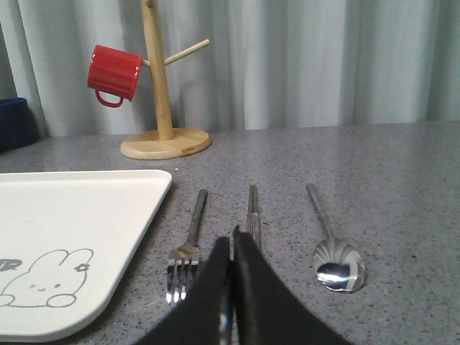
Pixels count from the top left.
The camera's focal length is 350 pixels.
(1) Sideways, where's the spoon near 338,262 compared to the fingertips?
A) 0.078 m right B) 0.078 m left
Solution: A
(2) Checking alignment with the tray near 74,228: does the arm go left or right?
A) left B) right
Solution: A
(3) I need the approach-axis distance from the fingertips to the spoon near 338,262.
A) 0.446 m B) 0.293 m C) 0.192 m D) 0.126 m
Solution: D
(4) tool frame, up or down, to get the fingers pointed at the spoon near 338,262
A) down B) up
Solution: A
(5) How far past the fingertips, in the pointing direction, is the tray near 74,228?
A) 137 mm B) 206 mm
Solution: B
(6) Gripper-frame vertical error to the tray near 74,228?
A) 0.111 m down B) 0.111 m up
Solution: A
